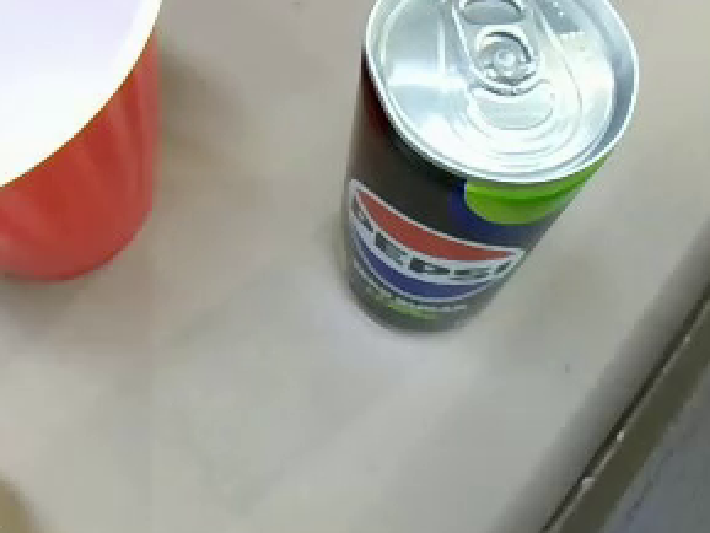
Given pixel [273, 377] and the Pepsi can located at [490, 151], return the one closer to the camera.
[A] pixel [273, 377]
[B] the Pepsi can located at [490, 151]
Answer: B
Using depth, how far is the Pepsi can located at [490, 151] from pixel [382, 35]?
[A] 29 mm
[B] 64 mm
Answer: A
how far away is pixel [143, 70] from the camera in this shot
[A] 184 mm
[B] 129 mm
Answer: A
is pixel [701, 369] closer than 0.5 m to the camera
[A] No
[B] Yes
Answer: B
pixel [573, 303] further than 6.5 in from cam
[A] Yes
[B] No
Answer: A
